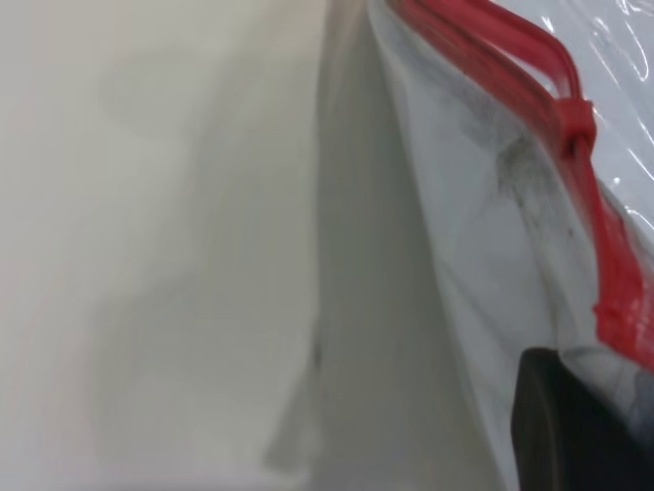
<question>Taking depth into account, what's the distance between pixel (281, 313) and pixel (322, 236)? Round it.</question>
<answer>3 centimetres.</answer>
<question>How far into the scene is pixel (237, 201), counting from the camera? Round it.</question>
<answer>24 centimetres.</answer>
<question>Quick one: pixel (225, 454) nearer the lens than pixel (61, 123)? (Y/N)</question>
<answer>Y.</answer>
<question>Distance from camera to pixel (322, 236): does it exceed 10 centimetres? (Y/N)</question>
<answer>Y.</answer>
